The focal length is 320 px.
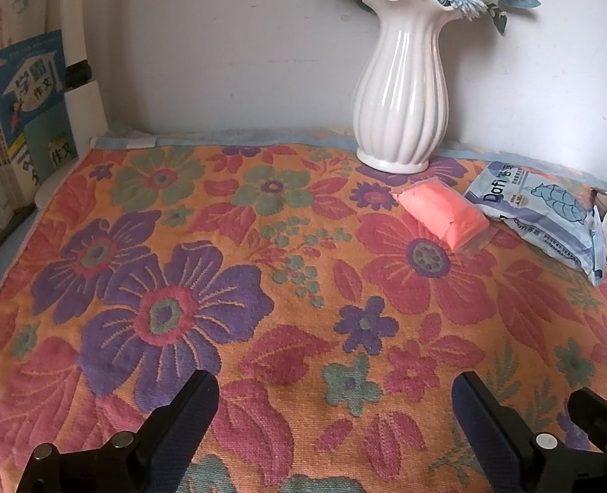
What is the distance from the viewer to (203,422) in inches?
3.45

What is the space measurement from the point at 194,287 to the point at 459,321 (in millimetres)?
150

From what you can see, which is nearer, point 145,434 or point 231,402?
point 145,434

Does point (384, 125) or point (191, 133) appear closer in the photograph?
point (384, 125)

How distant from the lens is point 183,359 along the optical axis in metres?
0.138

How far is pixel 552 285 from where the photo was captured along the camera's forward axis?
0.175m

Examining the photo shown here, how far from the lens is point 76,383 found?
12.3 centimetres

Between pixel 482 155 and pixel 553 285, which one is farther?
pixel 482 155

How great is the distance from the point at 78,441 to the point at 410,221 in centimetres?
24.8

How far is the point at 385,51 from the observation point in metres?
0.228

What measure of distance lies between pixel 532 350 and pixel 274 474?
148 millimetres

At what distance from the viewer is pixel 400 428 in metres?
0.113

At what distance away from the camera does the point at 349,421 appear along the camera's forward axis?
0.117 m

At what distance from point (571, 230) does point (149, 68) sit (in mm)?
470

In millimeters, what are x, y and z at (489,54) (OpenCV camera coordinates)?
(223, -254, 297)

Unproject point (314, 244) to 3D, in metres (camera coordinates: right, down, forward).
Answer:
(0.007, -0.001, 0.203)

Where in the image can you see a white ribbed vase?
[401, 96]

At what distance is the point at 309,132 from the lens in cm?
35.5

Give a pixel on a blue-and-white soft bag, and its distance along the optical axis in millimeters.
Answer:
[538, 213], 184 millimeters
